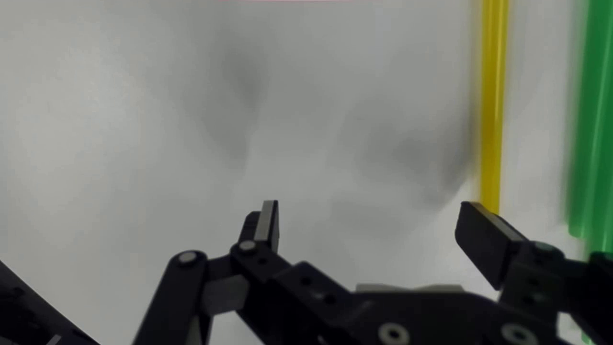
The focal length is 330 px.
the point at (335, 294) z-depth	3 in
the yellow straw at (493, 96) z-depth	5 in
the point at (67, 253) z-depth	12 in
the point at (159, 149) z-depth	8 in
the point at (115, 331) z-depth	15 in
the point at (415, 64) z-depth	5 in
